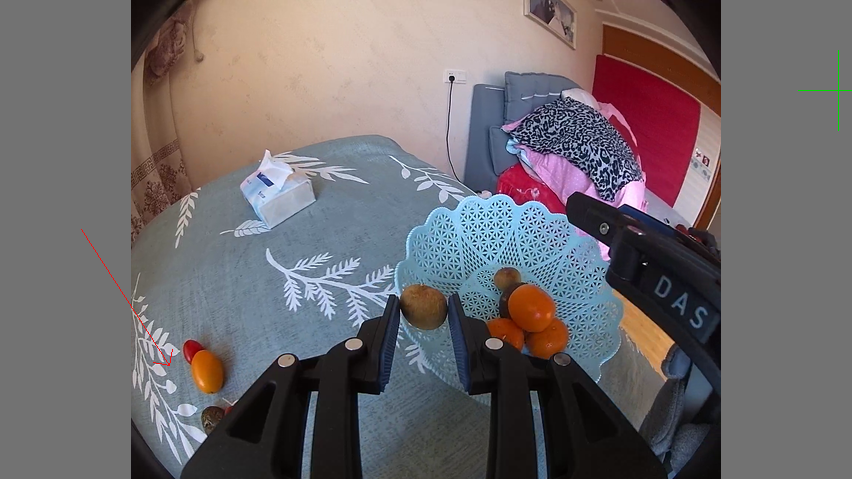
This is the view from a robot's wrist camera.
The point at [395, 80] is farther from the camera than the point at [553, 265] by 723 mm.
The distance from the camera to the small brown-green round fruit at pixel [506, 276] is 205 mm.
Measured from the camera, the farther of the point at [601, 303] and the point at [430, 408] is the point at [601, 303].
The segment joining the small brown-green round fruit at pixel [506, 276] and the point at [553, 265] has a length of 74 mm.
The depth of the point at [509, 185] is 1312 mm.
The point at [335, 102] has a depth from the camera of 866 mm.
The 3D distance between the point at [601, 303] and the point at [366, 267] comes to 252 mm.
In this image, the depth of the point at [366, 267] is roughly 243 mm.
